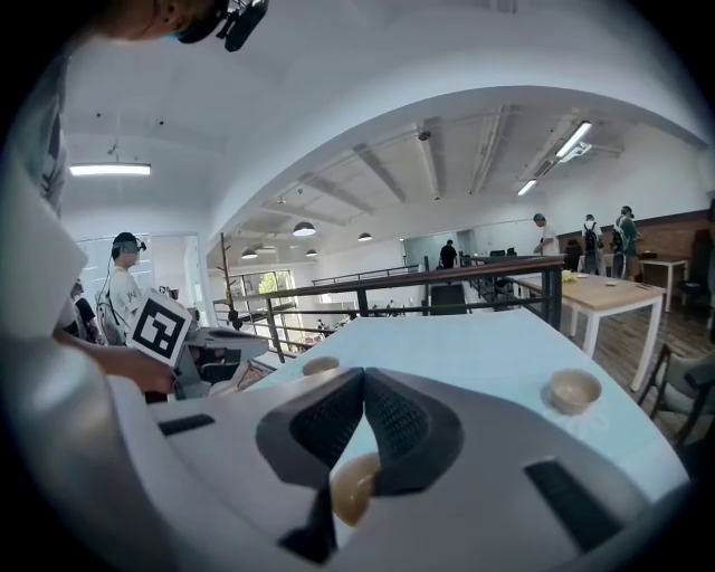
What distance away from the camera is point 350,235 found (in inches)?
244.49

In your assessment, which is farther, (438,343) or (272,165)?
(272,165)

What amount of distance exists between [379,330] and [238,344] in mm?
703

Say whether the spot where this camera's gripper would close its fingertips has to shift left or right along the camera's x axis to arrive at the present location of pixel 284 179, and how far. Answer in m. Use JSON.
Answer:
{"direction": "left", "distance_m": 0.810}

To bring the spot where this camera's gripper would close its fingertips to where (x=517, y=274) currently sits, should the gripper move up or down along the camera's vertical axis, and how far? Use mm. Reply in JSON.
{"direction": "up", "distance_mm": 113}

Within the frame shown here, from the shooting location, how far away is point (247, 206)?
5.847 feet

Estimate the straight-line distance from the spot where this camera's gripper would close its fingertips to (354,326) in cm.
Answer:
86.1

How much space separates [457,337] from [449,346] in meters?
0.08

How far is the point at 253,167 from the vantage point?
64.61 inches

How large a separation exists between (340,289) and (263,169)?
1.67m

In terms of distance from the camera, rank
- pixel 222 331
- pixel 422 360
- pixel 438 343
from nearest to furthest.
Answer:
pixel 222 331 < pixel 422 360 < pixel 438 343

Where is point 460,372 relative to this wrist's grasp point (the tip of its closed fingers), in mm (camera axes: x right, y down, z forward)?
(273, 188, 290)

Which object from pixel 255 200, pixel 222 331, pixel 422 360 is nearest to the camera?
pixel 222 331

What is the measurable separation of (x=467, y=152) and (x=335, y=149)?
13.129 ft

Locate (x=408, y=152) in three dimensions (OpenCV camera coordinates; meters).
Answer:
(1.063, -3.187, 3.377)

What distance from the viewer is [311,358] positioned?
63.3cm

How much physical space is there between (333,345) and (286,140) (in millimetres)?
1979

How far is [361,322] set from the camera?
100.2 cm

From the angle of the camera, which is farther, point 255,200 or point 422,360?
point 255,200

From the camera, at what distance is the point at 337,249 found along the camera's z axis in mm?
6302

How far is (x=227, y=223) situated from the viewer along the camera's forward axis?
2.07 m

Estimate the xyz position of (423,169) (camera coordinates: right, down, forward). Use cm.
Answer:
(170.2, -329.3, 410.3)

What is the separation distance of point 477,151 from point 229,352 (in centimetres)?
530.9

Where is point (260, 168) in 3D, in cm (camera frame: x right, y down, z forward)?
(-119.6, -135.5, 154.5)

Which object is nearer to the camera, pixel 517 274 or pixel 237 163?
pixel 517 274

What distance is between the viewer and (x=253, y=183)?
5.323 ft

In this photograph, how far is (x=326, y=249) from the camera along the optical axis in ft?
21.00
